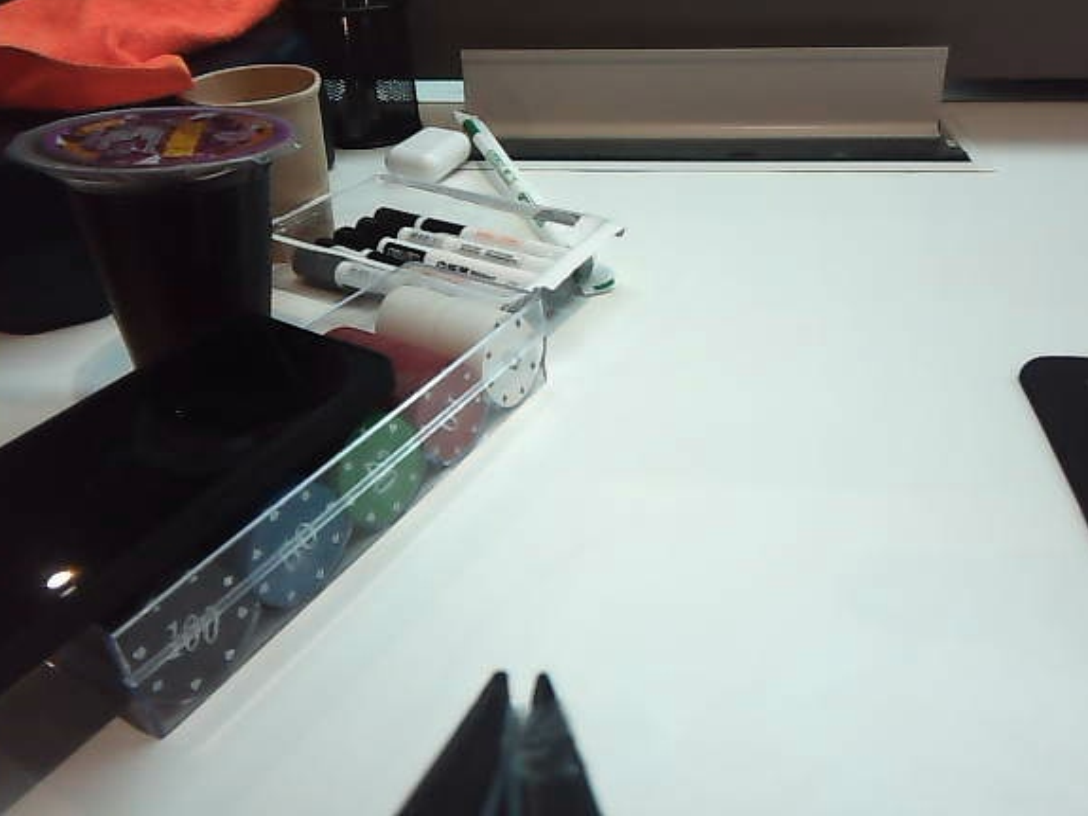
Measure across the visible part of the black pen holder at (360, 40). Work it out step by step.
True size ≈ 9.7 cm
Edge pixels: (349, 7), (366, 146)
Size in pixels = √((366 − 349)² + (146 − 7)²) = 140 px
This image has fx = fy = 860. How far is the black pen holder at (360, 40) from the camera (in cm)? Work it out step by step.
Depth = focal length × true size / size in pixels = 860 × 9.7 / 140 = 59.6 cm
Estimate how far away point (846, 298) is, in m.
0.439
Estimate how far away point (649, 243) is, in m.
0.500
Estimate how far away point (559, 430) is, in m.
0.353
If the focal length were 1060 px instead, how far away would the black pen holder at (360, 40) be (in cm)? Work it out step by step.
Depth = focal length × true size / size in pixels = 1060 × 9.7 / 140 = 73.4 cm
